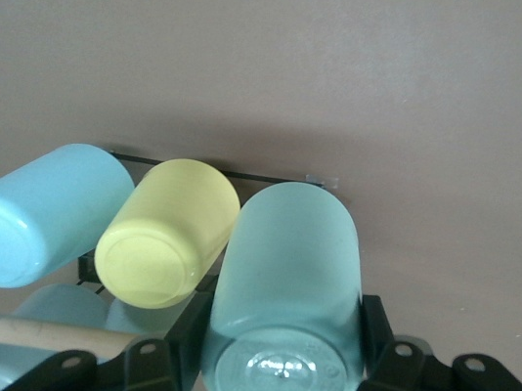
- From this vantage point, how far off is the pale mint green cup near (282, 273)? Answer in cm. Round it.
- Depth: 13 cm.
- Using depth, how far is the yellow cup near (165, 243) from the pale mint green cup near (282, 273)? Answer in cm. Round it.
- Around 10 cm, point to point.
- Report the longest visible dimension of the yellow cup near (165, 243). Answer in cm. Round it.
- I make the yellow cup near (165, 243) about 10 cm.
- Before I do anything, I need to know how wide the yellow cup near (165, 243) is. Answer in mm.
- That'd be about 62 mm.
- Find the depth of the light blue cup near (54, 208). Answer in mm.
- Somewhere near 216 mm.
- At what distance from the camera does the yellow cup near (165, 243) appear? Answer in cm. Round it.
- The camera is 20 cm from the yellow cup near (165, 243).
